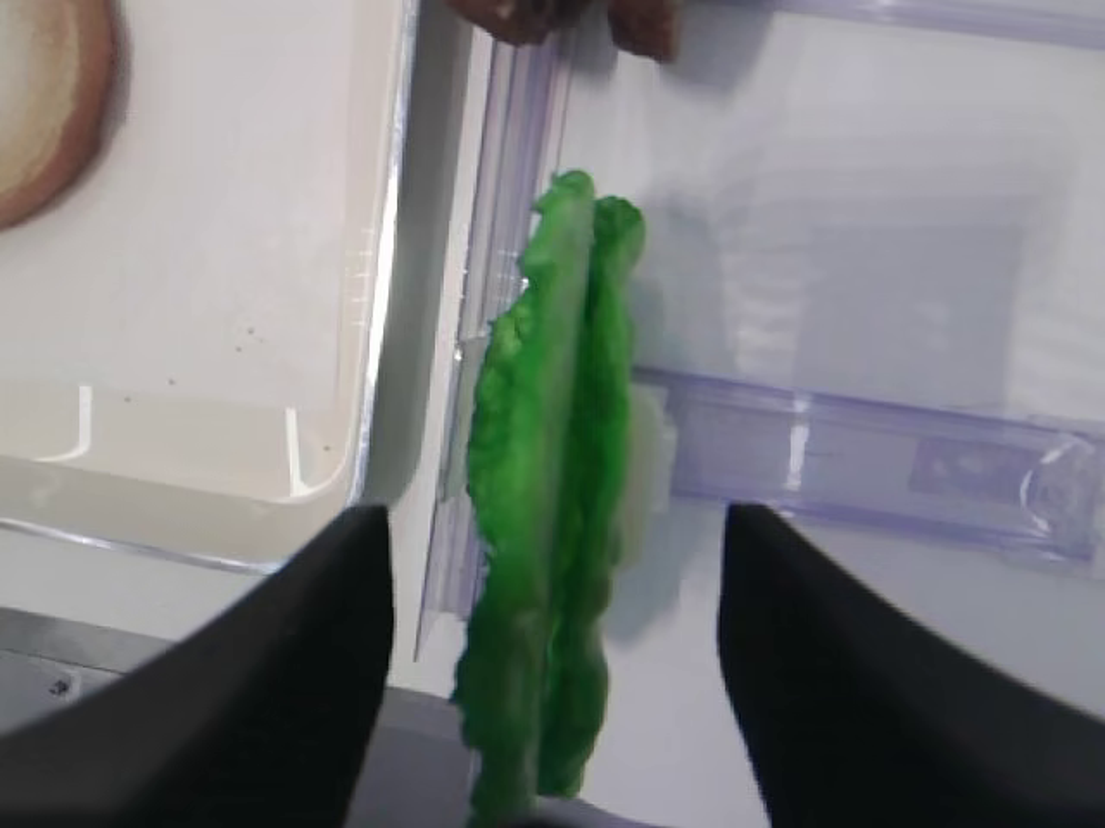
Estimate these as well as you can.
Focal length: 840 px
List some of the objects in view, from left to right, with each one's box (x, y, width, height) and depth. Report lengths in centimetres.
- brown food piece: [0, 0, 116, 228], 21.1 cm
- white plastic tray: [0, 0, 414, 569], 23.2 cm
- clear plastic container: [423, 0, 682, 633], 21.2 cm
- white plastic tray: [423, 0, 682, 828], 20.8 cm

